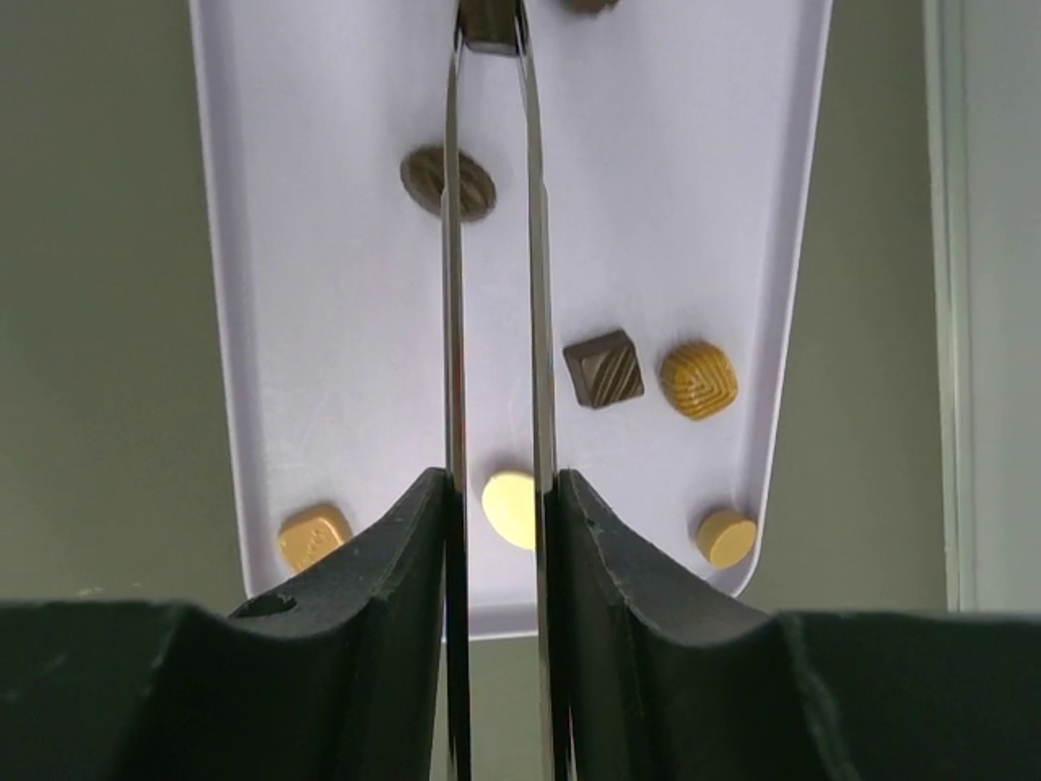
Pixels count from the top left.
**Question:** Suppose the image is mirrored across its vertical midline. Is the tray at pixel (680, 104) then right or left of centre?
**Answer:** left

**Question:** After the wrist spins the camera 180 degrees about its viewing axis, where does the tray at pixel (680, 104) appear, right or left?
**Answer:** left

